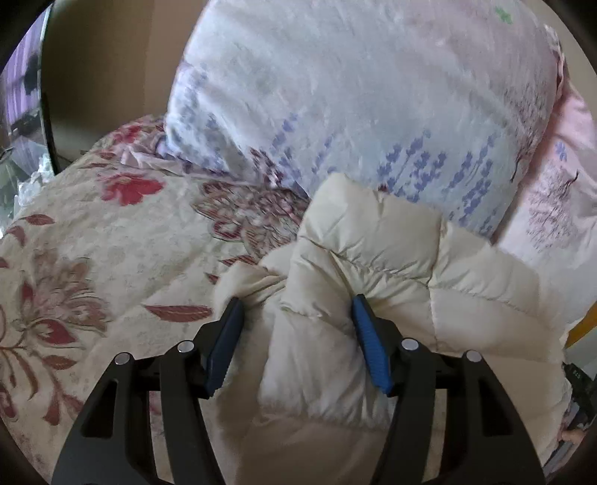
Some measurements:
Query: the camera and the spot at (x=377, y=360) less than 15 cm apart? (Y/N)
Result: Y
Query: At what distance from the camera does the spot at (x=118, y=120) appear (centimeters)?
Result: 32.3
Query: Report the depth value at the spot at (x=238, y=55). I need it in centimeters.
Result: 12.8
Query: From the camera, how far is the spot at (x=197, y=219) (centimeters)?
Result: 16.6
